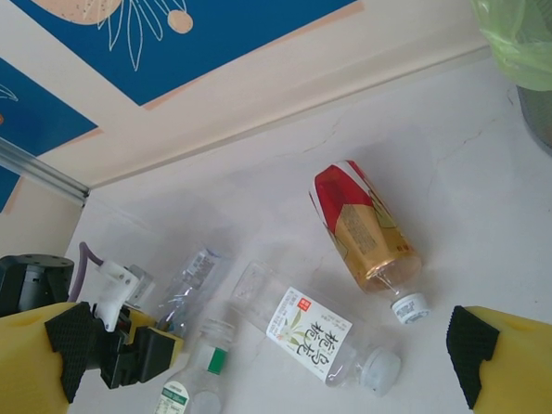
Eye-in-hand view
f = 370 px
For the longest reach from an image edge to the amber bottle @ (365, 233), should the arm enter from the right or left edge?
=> left
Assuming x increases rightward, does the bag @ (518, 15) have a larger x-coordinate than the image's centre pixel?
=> yes
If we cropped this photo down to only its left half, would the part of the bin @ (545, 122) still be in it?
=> no
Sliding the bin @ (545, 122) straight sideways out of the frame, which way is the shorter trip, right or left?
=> right
